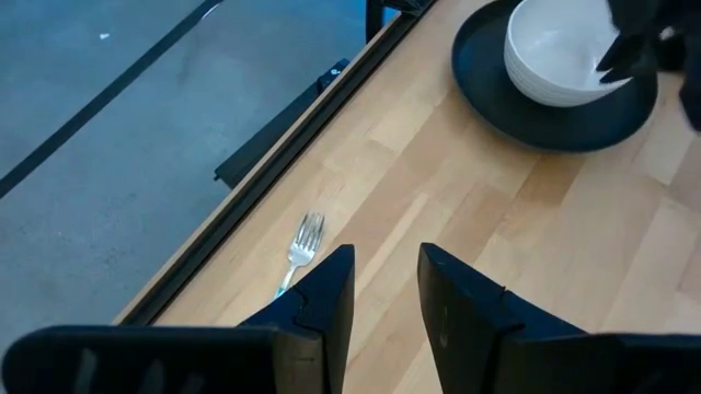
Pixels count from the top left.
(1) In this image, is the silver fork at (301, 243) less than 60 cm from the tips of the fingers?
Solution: yes
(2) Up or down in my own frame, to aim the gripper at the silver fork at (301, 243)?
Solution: down
